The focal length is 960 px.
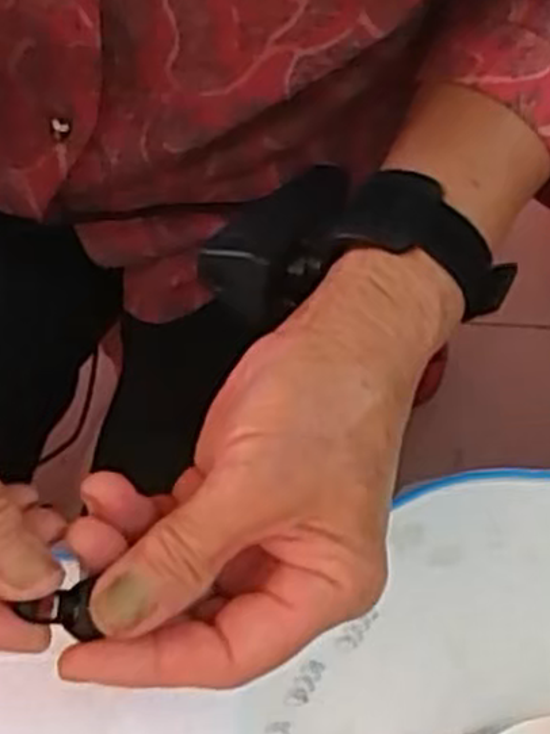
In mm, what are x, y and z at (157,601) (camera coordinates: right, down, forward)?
(-33, 66, 279)

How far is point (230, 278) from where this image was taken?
35.4cm

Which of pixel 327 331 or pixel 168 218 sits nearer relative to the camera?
pixel 327 331

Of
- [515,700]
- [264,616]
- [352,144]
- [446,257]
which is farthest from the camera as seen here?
[352,144]

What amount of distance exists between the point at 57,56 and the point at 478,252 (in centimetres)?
18.3

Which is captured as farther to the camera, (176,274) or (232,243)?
(176,274)

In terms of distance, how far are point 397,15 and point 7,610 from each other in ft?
0.771

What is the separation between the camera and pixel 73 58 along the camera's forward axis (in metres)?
0.375

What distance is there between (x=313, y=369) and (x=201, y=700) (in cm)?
14.9

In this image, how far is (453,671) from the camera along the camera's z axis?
1.199 feet

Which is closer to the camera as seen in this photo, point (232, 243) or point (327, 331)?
point (327, 331)

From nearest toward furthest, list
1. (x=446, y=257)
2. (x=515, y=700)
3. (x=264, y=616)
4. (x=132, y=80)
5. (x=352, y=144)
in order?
(x=264, y=616) → (x=446, y=257) → (x=515, y=700) → (x=132, y=80) → (x=352, y=144)

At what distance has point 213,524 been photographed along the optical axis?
275 millimetres

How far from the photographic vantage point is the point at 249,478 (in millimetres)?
274

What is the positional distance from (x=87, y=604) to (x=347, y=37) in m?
0.221

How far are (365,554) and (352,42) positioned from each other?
192mm

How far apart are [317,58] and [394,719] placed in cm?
25.4

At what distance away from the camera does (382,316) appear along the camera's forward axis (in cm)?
30.4

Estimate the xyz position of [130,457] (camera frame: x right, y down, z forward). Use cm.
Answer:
(-8.4, 5.3, 57.9)

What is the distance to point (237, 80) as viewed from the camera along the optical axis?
382 mm

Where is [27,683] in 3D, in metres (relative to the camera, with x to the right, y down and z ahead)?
(-0.091, 0.118, 0.375)

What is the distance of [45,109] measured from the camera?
0.418m

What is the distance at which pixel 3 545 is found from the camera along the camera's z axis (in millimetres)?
276
